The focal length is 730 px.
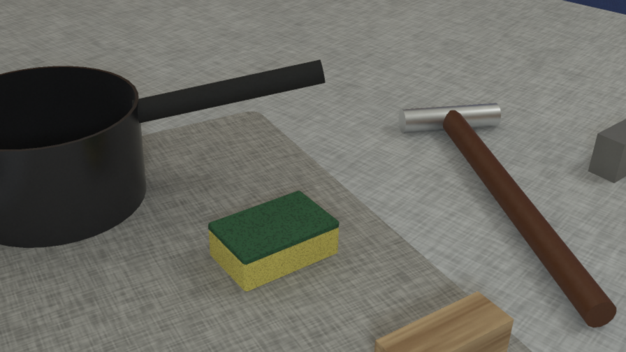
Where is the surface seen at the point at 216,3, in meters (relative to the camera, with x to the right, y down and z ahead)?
(-0.157, -0.279, 1.177)

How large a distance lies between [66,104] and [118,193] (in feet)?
0.484

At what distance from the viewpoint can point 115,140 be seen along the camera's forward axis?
608 millimetres

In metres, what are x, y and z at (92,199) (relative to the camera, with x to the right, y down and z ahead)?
(-0.186, 0.020, 0.612)

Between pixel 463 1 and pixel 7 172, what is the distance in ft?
2.819

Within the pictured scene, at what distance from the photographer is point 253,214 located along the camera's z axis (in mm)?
605

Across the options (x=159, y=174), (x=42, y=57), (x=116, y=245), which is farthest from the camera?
(x=42, y=57)

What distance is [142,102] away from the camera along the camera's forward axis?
0.643m

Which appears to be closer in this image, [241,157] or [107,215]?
[107,215]

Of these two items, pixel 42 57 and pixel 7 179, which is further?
pixel 42 57

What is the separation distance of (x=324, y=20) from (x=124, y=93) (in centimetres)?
49.8

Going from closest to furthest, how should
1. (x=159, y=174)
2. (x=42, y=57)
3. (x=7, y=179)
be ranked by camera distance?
1. (x=7, y=179)
2. (x=159, y=174)
3. (x=42, y=57)

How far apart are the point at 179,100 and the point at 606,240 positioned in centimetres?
39.6

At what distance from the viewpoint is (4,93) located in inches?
27.35

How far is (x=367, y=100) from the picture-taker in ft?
2.871

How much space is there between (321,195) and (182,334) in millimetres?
216

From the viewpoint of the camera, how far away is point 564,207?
2.242ft

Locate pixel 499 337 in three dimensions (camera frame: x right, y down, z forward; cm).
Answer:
(12.3, 10.7, 48.0)

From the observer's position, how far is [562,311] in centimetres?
55.9

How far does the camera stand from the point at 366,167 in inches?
29.15

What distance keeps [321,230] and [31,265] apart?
239 millimetres

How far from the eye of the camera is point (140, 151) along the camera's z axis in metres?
0.660

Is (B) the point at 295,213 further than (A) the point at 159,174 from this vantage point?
No
